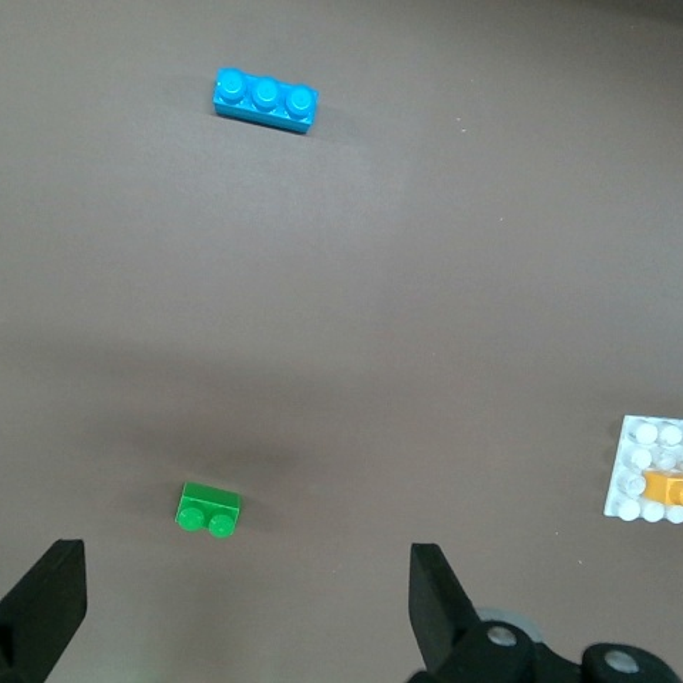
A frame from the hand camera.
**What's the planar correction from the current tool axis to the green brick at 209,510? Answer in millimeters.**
left by 69 millimeters, down by 143 millimeters

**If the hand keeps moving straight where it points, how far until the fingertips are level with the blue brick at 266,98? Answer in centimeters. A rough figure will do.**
36 centimeters

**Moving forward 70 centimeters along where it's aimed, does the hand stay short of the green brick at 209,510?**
no

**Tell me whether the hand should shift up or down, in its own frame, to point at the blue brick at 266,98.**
up

